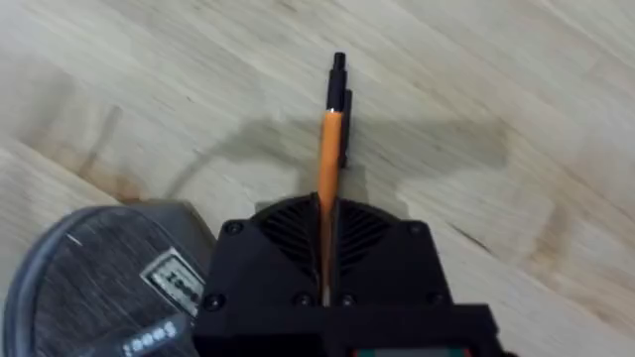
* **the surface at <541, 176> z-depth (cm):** 21.5
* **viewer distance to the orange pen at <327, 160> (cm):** 19.7
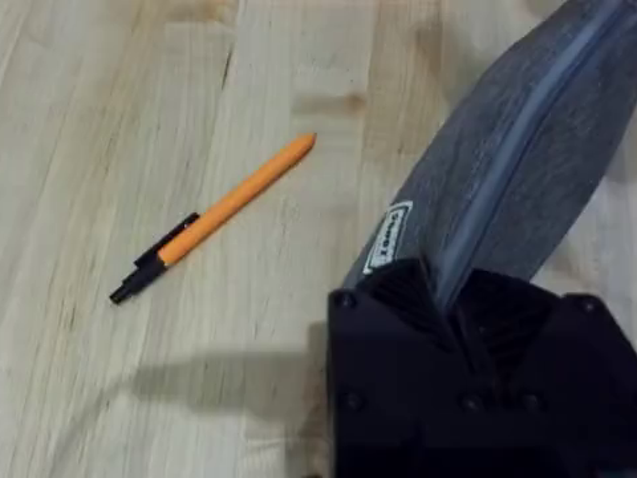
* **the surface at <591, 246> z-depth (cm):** 27.7
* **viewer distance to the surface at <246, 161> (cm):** 29.0
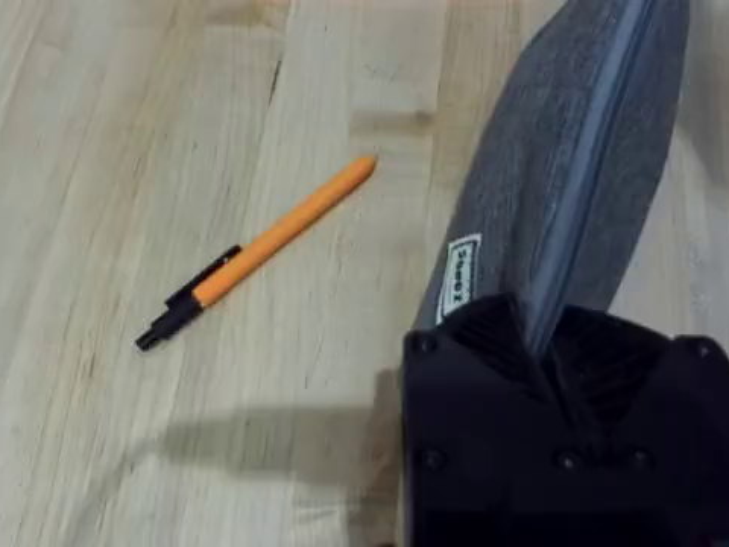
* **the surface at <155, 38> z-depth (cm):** 32.2
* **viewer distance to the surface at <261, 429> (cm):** 25.1
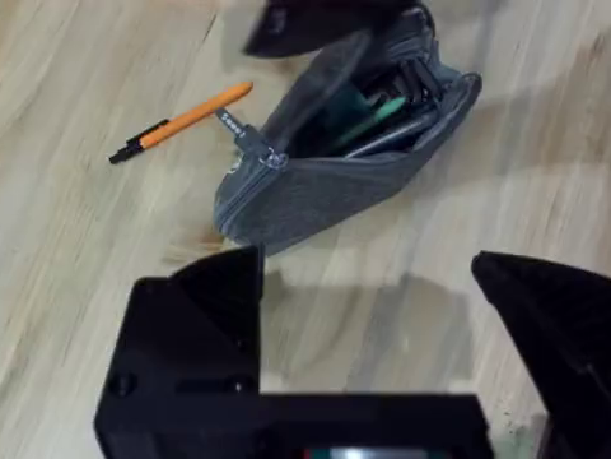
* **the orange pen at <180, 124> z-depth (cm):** 41.3
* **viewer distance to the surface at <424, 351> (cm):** 38.2
